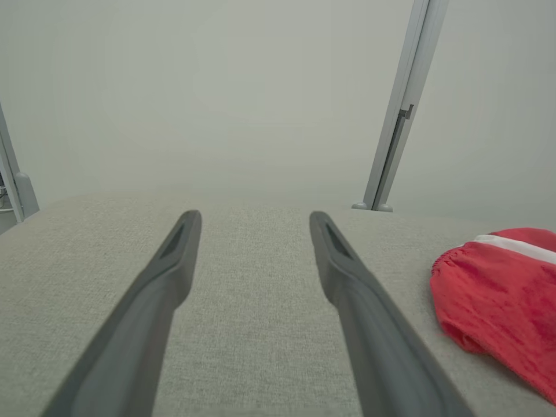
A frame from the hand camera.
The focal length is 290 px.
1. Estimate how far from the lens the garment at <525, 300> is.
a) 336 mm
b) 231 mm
b
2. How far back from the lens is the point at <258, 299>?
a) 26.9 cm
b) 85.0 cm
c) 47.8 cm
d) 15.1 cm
a
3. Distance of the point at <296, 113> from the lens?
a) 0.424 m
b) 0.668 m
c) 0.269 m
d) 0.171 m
b
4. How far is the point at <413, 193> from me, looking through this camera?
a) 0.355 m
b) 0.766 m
b
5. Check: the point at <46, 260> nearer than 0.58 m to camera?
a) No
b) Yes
b
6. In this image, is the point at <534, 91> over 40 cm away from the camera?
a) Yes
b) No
a
